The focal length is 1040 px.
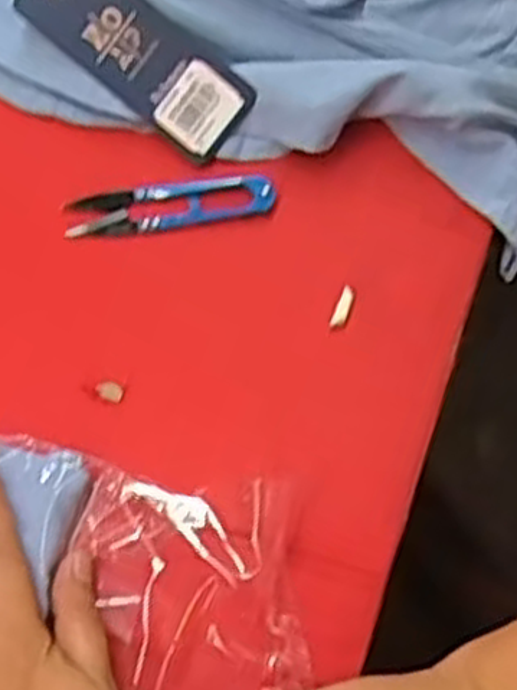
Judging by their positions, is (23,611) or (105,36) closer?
(23,611)

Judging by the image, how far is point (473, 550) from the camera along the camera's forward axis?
4.544ft

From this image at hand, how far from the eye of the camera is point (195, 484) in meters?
0.497

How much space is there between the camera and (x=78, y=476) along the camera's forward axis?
465mm

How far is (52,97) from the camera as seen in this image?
52.9cm

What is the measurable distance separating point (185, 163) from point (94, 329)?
0.098 meters

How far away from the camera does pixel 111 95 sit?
0.527m

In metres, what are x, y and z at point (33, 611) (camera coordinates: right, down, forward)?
(-0.097, 0.115, 0.436)

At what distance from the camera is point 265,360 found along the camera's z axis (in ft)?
1.681

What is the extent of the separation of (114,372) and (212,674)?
150 mm

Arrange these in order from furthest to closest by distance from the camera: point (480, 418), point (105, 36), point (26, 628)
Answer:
point (480, 418), point (105, 36), point (26, 628)

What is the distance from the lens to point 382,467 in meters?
0.504

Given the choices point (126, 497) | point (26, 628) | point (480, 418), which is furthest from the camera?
point (480, 418)

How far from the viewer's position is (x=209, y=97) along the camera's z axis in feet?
1.720

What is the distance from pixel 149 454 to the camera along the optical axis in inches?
19.58

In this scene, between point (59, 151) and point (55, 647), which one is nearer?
point (55, 647)

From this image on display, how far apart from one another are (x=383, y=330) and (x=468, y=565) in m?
0.953

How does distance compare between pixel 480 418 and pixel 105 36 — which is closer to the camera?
pixel 105 36

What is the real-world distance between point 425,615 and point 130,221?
1074 mm

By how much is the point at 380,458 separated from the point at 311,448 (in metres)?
0.034

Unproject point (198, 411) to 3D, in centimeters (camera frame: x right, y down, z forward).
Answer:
(-3.0, 3.3, 50.3)

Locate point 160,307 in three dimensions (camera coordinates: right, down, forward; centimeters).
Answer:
(-4.8, -1.8, 51.2)
